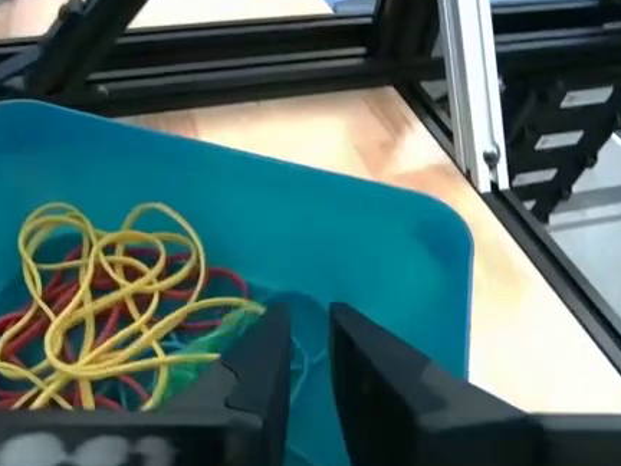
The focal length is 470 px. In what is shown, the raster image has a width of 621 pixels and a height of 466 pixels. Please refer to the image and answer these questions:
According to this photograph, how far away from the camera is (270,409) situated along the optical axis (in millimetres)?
61

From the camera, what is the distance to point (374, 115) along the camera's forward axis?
12.00 inches

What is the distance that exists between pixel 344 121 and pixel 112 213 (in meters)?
0.158

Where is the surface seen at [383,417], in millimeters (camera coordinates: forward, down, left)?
(71, 28, -11)

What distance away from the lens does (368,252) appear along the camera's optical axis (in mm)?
176

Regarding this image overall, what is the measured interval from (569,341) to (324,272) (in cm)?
10.9

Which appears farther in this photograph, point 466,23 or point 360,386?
point 466,23

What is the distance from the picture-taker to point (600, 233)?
138.7cm

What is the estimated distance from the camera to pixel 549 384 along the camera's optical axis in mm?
190

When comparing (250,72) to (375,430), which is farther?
(250,72)

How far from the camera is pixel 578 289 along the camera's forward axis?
0.225m

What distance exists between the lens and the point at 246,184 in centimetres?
17.2

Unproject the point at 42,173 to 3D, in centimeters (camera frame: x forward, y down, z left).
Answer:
(18.8, -2.5, 11.4)

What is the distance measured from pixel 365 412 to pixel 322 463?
0.304ft

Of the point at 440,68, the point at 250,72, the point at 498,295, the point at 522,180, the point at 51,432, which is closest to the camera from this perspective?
the point at 51,432

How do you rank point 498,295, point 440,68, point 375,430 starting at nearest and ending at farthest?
point 375,430
point 498,295
point 440,68

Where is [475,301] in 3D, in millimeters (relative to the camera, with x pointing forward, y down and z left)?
(214, 31, -73)

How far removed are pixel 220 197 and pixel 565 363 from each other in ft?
0.510

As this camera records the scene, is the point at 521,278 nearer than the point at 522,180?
Yes

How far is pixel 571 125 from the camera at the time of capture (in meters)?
0.412

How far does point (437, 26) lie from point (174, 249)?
0.732 feet

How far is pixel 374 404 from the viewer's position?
2.94 inches
